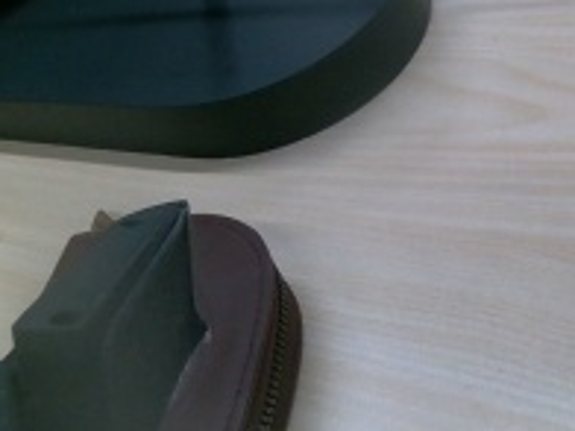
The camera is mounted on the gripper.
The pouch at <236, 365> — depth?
161 mm
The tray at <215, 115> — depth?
235 mm
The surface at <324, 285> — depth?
200 mm
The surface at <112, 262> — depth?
84 mm
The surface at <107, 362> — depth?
72 mm
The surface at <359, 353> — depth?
181 mm
